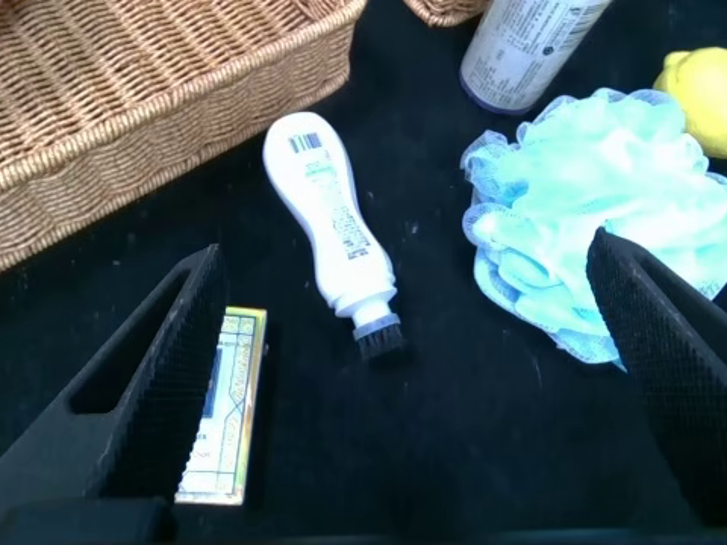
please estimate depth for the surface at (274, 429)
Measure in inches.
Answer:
10.2 inches
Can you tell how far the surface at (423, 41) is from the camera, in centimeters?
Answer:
36.9 centimeters
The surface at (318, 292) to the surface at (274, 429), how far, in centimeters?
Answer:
8.0 centimeters
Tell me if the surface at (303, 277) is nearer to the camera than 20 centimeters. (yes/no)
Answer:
no
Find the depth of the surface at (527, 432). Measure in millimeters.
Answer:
279 millimeters
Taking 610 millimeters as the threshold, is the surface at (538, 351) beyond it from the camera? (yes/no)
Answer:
no
